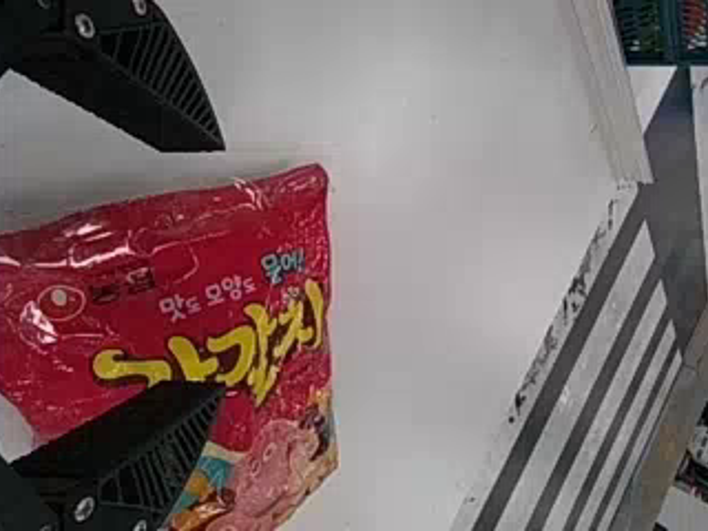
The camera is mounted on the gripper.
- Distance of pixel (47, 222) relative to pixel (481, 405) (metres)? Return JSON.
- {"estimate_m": 0.471}
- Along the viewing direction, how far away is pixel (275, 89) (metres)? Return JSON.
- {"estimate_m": 0.277}
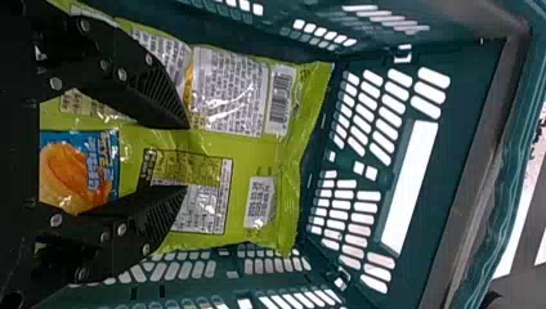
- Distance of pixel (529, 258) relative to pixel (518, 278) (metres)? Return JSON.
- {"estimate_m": 0.186}
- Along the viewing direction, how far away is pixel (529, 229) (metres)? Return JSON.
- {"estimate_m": 2.081}
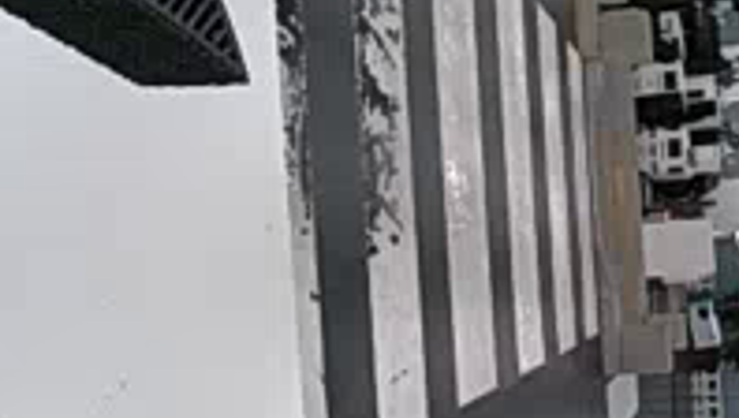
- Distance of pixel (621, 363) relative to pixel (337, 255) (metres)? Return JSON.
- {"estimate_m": 4.652}
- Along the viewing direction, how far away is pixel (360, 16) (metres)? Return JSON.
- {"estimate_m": 2.739}
